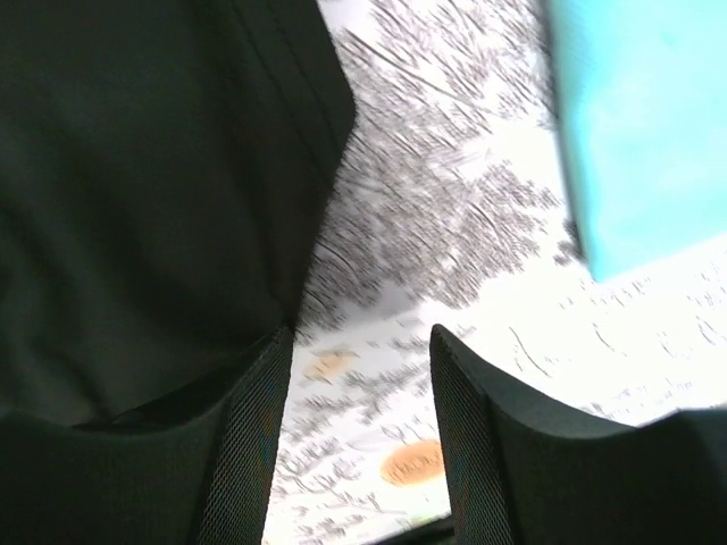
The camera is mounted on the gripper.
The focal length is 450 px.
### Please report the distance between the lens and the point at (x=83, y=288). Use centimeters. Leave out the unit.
12.9

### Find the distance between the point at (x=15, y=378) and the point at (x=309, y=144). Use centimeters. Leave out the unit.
11.9

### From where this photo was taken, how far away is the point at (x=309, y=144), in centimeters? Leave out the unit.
12.0

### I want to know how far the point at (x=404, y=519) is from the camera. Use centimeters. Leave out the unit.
25.4

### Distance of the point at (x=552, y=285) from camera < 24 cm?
Yes.

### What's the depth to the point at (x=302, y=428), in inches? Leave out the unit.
7.4

